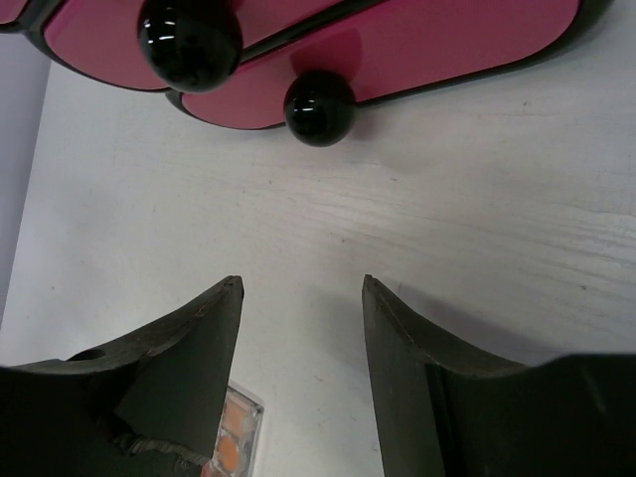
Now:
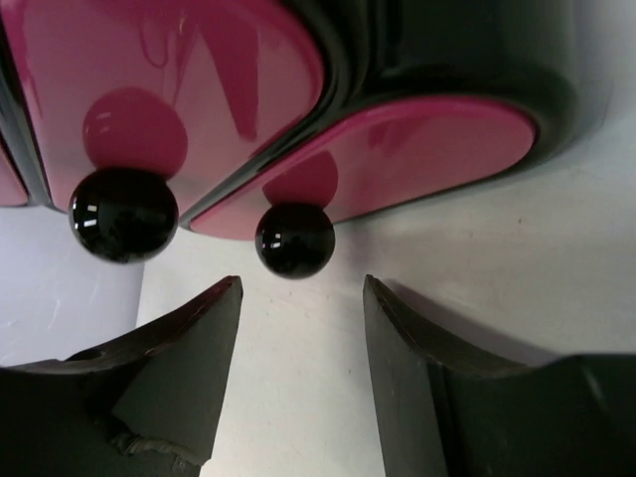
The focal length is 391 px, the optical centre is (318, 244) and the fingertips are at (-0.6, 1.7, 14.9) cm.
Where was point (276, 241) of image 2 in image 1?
[309, 107]
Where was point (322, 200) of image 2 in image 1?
[349, 73]
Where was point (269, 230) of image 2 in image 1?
[303, 96]
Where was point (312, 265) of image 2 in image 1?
[327, 138]
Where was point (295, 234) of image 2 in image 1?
[326, 102]
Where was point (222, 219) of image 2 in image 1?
[225, 92]
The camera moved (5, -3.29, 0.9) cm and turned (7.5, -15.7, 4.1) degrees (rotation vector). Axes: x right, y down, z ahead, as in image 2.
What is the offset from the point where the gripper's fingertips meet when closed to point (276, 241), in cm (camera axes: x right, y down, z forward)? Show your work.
Same point in image 1: (309, 107)
Lens distortion: small
Without the rotation = (309, 107) rotated by (-7.5, 15.7, -4.1) degrees = (409, 157)
Parallax in x = 409 - 276 = 133 px
Pixels from centre = 409 - 318 = 91 px
Depth = (focal length * move right - pixels from centre * move ahead) / parallax = (391 * 5 - 91 * 0.9) / 133 = (1955 - 81.9) / 133 = 1873.1 / 133 = 14.1 cm
Right of the camera = (x - centre x) * depth / focal length = (276 - 318) * 14.1 / 391 = -1.5 cm
Down from the camera = (y - centre y) * depth / focal length = (241 - 244) * 14.1 / 391 = -0.1 cm
Offset = (right, down, depth) - fingertips = (-1.5, -0.1, 14.1) - (-0.6, 1.7, 14.9) = (-0.9, -1.8, -0.8) cm
Between the fingers? maybe
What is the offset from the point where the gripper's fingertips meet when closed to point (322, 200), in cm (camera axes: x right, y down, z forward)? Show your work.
Same point in image 1: (349, 73)
Lens distortion: small
Without the rotation = (349, 73) rotated by (-7.5, 15.7, -4.1) degrees = (447, 118)
Parallax in x = 447 - 322 = 125 px
Pixels from centre = 447 - 318 = 129 px
Depth = (focal length * move right - pixels from centre * move ahead) / parallax = (391 * 5 - 129 * 0.9) / 125 = (1955 - 116.1) / 125 = 1838.9 / 125 = 14.7 cm
Right of the camera = (x - centre x) * depth / focal length = (322 - 318) * 14.7 / 391 = 0.2 cm
Down from the camera = (y - centre y) * depth / focal length = (200 - 244) * 14.7 / 391 = -1.7 cm
Offset = (right, down, depth) - fingertips = (0.2, -1.7, 14.7) - (-0.6, 1.7, 14.9) = (0.8, -3.4, -0.2) cm
Between the fingers? no
